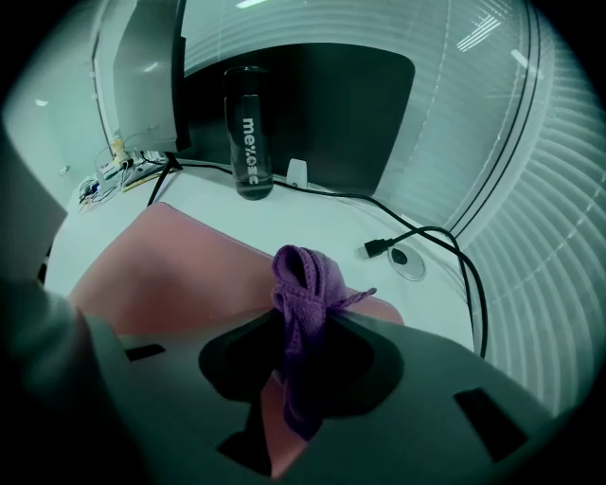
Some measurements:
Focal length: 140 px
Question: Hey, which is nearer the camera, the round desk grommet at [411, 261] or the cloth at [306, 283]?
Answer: The cloth

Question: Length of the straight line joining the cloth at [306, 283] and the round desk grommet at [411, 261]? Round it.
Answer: 18 centimeters

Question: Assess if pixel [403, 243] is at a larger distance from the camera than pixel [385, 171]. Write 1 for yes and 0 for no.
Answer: 0

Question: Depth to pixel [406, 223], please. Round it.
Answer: 17 centimeters

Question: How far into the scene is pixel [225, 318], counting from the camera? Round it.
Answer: 11 centimeters

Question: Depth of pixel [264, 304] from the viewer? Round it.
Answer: 13 centimeters

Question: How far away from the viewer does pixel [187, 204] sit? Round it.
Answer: 22 centimeters

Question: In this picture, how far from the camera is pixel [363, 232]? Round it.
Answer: 21 centimeters

